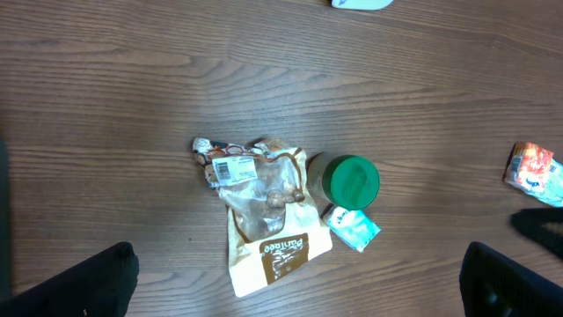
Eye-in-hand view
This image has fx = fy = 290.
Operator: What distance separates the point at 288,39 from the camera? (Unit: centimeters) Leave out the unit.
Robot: 39.2
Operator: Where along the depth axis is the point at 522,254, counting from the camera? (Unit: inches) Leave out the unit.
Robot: 21.0
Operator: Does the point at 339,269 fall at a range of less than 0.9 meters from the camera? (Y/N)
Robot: Y
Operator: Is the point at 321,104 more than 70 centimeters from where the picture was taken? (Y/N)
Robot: N
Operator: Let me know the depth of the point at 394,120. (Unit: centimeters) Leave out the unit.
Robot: 44.2
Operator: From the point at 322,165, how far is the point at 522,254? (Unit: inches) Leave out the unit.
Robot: 18.1
